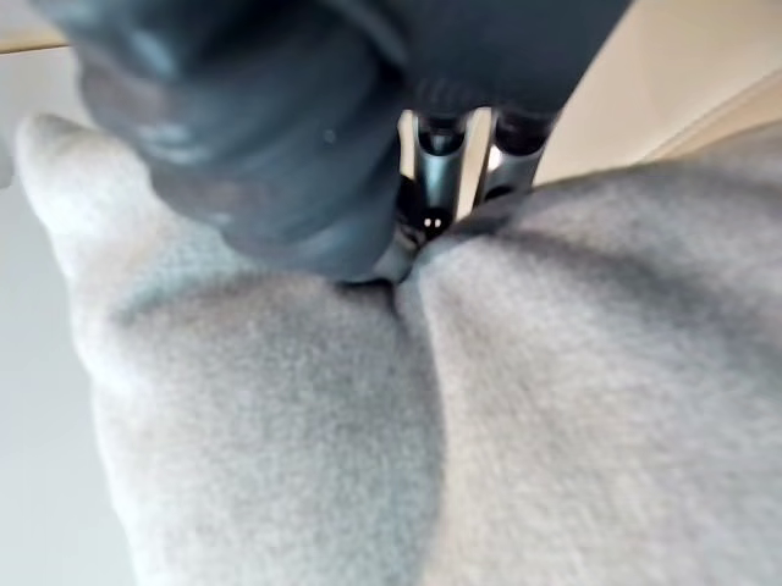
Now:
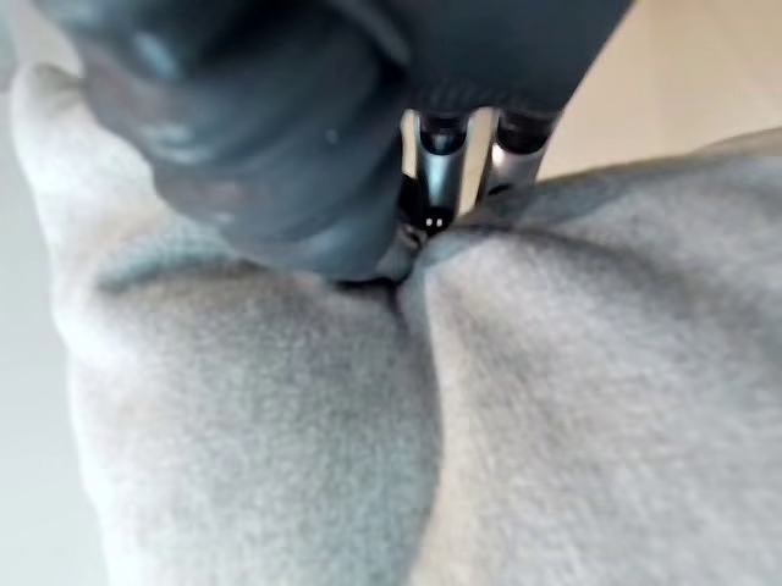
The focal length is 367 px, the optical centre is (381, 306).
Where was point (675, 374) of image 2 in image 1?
moved
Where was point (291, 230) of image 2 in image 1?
on the gripper
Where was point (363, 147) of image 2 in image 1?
on the gripper
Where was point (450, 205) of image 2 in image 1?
on the gripper
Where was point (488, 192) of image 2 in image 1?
on the gripper
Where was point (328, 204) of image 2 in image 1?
on the gripper
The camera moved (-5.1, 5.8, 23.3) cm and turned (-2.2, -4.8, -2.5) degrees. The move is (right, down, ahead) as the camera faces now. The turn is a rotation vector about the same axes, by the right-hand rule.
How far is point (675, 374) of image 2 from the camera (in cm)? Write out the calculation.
Same point in image 1: it moved, so can't triangulate
Depth by eye ≈ 6.8 cm
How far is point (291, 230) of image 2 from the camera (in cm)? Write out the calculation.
Same point in image 1: it moves with the camera, so can't triangulate
Depth by eye ≈ 6.5 cm
